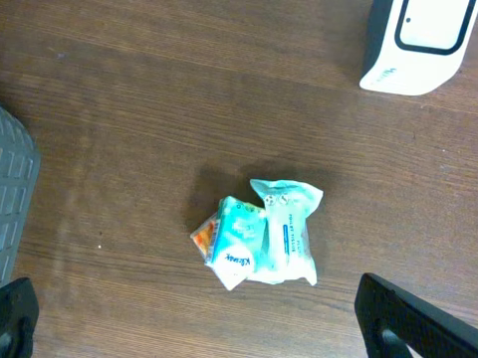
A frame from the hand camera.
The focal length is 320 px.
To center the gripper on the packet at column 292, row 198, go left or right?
right
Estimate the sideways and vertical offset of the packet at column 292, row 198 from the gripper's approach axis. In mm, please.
right by 102, then down by 101
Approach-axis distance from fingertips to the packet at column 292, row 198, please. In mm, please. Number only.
236
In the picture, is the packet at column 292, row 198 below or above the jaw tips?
above
